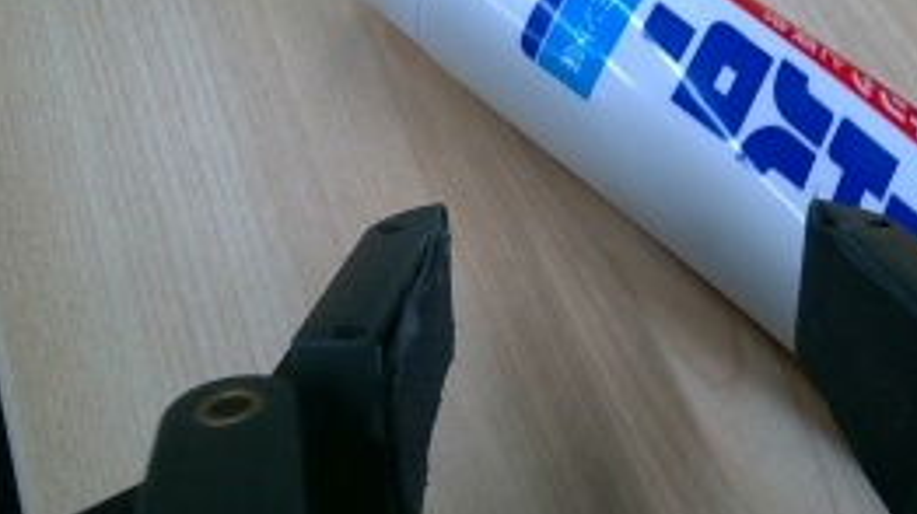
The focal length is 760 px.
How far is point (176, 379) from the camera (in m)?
0.136
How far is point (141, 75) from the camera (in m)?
0.155
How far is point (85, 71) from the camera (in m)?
0.155
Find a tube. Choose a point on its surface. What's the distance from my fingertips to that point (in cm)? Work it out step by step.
Where the fingertips would meet: pixel (625, 250), depth ≈ 11.2 cm
Tube: pixel (666, 71), depth ≈ 12.0 cm
Ahead = object depth - fingertip depth = 12.0 - 11.2 = 0.8 cm
Right of the fingertips ≈ 0.7 cm
Down from the fingertips ≈ -2.8 cm
Distance = √(ahead² + right² + down²) = √(0.8² + 0.7² + (-2.8)²) = 3.0 cm
